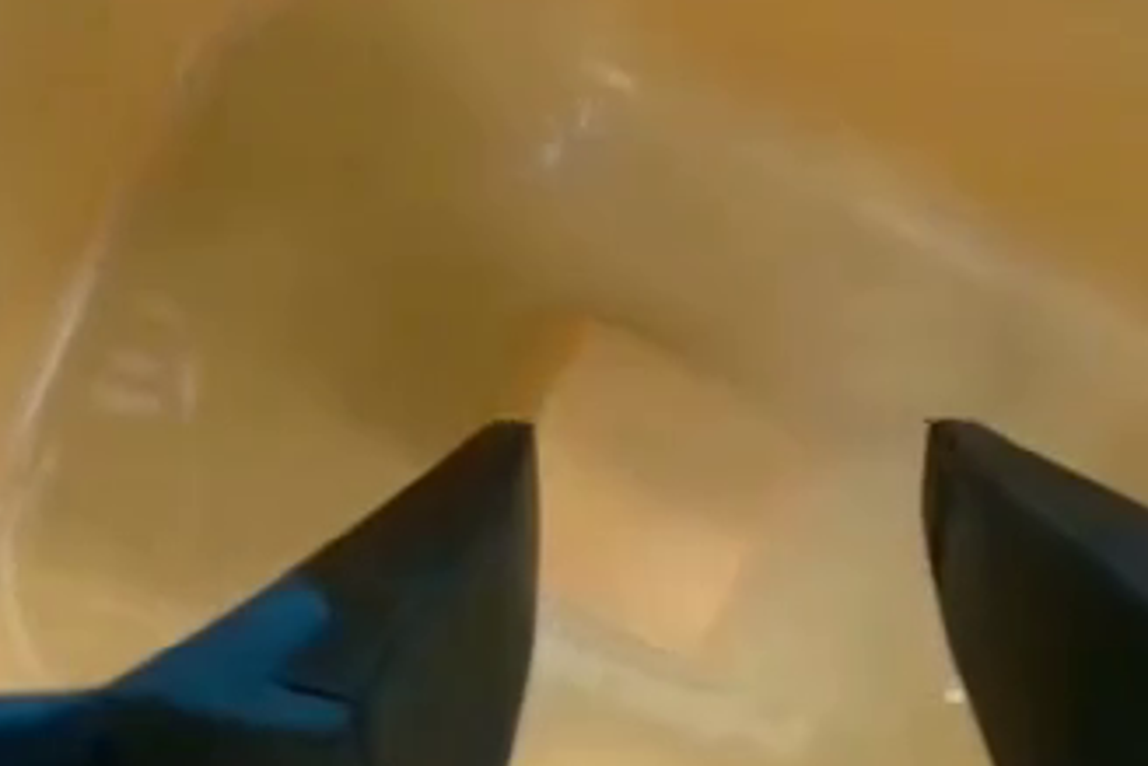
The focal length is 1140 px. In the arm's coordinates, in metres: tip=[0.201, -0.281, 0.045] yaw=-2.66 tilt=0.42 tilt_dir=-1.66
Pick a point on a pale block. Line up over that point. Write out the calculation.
Pale block: pixel (652, 529)
Spot straight below the gripper: (634, 405)
Gap right in the picture ~ 0.003 m
Gap up in the picture ~ -0.018 m
Picture right, in the arm's axes = (cos(yaw), sin(yaw)) = (cos(-2.66), sin(-2.66)) = (-0.886, -0.463)
Picture up, in the arm's axes = (-sin(yaw), cos(yaw)) = (0.463, -0.886)
Move = gap right * picture right + gap up * picture up = 0.003 * (-0.886, -0.463) + (-0.018) * (0.463, -0.886) = (-0.011, 0.015) m
Target = tip + move = (0.201, -0.281) + (-0.011, 0.015) = (0.190, -0.266) m
Distance to move = sqrt((-0.011)**2 + 0.015**2) = 0.019 m
Lined up already (within 0.02 m)? 0.019 < 0.02, so yes
